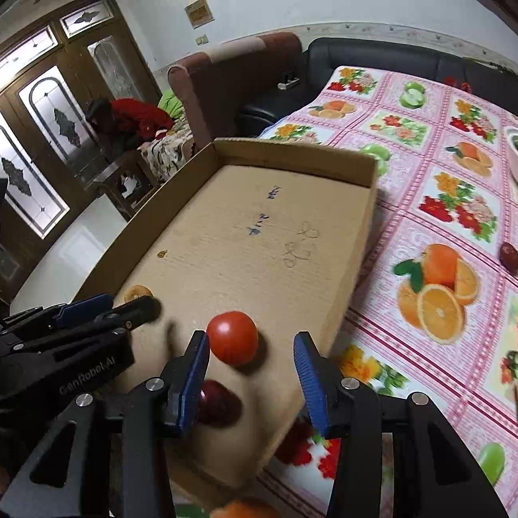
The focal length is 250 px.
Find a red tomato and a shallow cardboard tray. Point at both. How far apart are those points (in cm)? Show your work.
Red tomato: at (232, 333), depth ≈ 14.4 cm
Shallow cardboard tray: at (261, 227), depth ≈ 22.5 cm
Offset in the image plane ≈ 8.2 cm
Depth offset = 22.5 − 14.4 = 8.1 cm
Total distance = √(offset in the image plane² + depth offset²) = √(8.2² + 8.1²) = 11.5 cm
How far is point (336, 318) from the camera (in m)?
0.133
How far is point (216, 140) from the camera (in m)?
0.282
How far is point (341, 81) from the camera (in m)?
0.355
